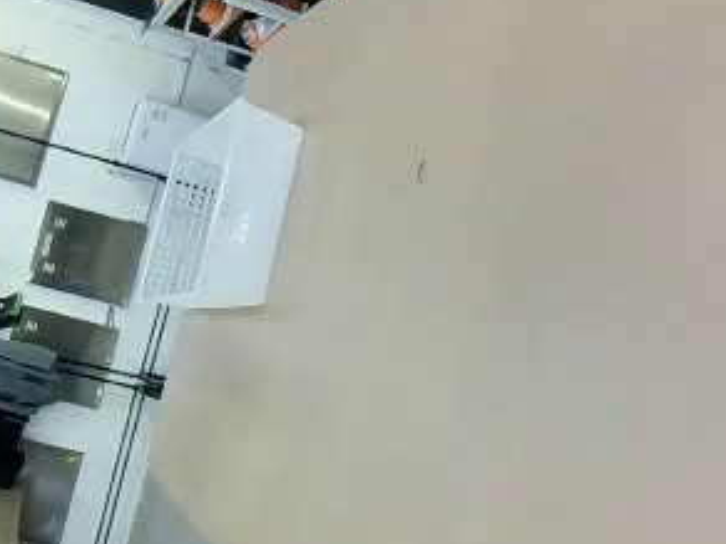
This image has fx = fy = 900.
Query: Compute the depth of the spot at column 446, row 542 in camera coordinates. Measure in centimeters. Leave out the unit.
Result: 50.1
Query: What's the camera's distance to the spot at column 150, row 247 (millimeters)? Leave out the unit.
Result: 4317
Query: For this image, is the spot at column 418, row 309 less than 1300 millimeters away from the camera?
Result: yes
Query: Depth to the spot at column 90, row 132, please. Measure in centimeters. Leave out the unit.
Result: 417.8
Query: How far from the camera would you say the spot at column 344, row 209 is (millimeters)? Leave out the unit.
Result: 775
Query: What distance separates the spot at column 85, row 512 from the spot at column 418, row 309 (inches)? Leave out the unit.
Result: 158.0
